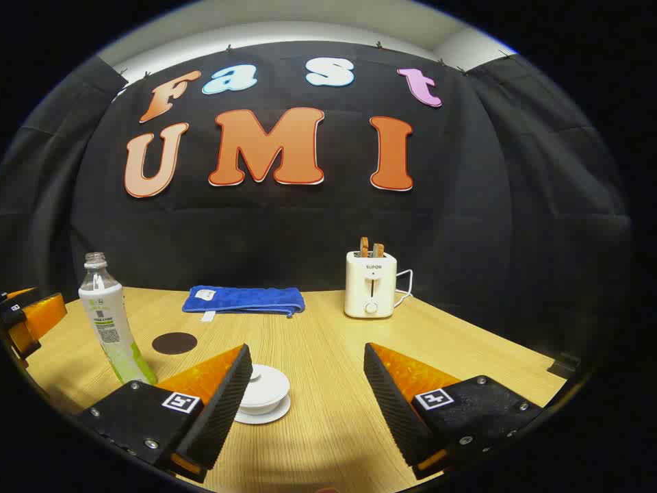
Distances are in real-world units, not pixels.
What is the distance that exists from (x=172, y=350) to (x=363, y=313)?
417 mm

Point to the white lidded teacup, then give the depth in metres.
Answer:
(263, 390), 0.160 metres

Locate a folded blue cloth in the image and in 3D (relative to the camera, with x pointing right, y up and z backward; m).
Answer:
(244, 300), at (-0.217, -0.160, -0.529)

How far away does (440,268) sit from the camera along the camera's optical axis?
2.483ft

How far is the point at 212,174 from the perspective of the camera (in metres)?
0.581

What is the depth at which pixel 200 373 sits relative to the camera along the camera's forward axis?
3.33 inches

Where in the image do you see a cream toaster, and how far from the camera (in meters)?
(371, 283), 0.491 meters

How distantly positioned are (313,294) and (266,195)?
0.385 m

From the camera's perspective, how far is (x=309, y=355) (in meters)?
0.330

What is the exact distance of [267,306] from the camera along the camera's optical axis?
1.702ft

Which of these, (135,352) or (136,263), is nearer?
(135,352)

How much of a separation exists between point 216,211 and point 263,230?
0.167 m

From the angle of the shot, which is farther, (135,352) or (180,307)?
(180,307)

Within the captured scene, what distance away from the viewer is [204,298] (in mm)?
509

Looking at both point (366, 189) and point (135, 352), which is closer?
point (135, 352)

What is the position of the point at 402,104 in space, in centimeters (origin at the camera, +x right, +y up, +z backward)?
(31.1, 63.1, -65.6)

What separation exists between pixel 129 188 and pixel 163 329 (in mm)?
590

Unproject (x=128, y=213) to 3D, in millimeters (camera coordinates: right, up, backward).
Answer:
(-692, 143, -519)

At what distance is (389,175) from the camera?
27.22 inches

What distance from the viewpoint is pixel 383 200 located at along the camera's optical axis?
705 millimetres
